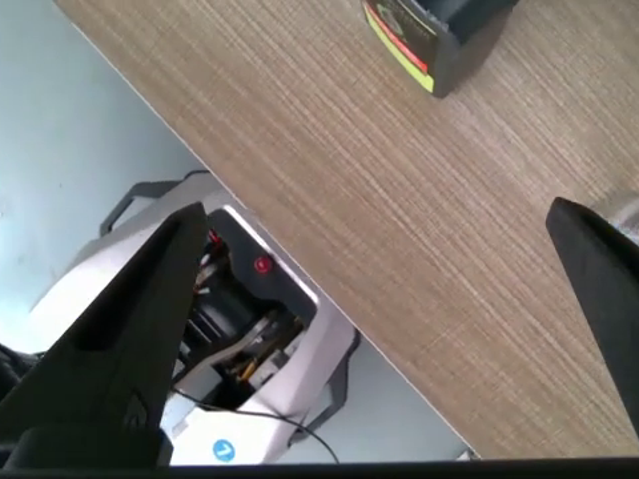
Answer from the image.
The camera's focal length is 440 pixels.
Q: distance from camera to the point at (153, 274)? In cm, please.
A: About 9.5 centimeters
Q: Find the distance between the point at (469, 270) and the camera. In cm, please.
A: About 23.9 centimeters
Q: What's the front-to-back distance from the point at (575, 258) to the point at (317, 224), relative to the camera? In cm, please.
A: About 15.1 centimeters
